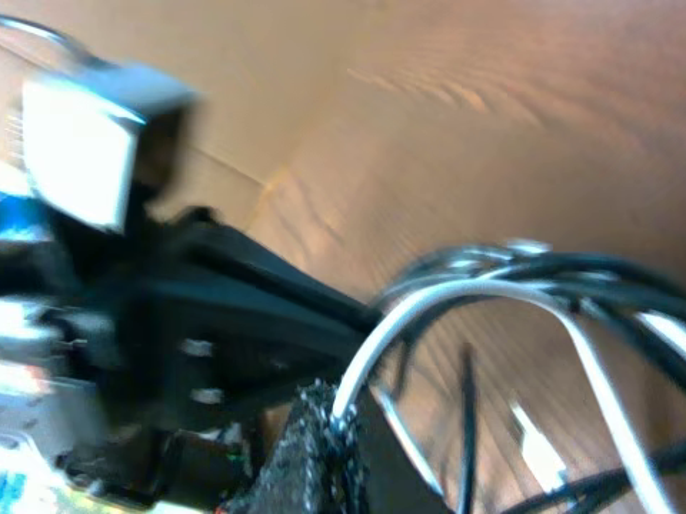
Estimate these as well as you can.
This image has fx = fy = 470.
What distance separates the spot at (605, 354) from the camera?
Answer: ~0.225 m
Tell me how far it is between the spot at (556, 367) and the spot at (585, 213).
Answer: ~0.091 m
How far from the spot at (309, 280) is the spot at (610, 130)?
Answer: ~0.220 m
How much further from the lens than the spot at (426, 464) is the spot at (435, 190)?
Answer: ~0.126 m
